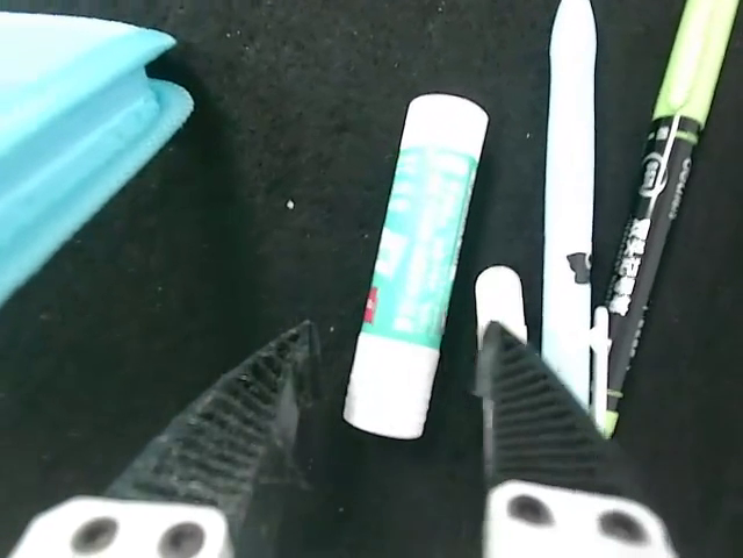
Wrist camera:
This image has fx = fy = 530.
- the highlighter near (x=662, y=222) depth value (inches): 5.3
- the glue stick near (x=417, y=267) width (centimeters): 2.1
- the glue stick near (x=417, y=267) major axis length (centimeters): 8.8
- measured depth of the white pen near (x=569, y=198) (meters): 0.136
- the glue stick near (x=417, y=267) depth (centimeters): 13.1
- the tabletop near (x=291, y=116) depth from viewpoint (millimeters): 155
